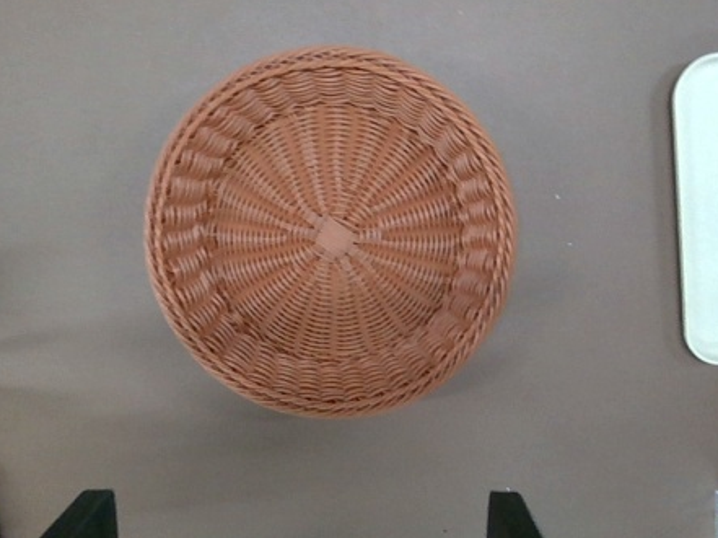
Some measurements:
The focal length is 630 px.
Operator: How much is the width of the basket near column 334, row 220? Roughly is fine. Tell me briefly.
Robot: Just about 29 centimetres.
Operator: What distance is the basket near column 334, row 220 from the camera at? Roughly is fine. Tell me briefly.
Robot: 54 centimetres.
